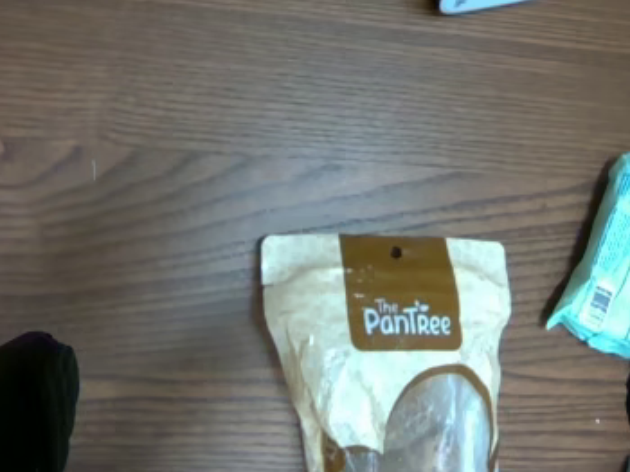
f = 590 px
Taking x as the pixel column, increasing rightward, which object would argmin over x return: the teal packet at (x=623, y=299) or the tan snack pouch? the tan snack pouch
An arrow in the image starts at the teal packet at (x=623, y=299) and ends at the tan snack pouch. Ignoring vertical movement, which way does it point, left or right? left
